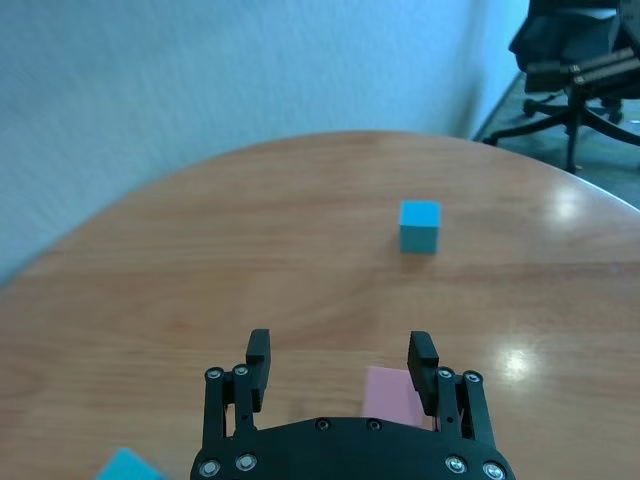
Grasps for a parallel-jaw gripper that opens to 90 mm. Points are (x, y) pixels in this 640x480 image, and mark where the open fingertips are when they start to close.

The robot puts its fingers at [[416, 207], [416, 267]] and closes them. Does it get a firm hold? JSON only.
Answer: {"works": true}

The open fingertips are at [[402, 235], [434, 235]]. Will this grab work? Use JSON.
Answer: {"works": false, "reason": "too_narrow"}

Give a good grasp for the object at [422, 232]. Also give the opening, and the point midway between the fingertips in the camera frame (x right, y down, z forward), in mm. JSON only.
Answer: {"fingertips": [[387, 233], [450, 236]], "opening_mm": 51, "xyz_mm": [85, -7, 325]}

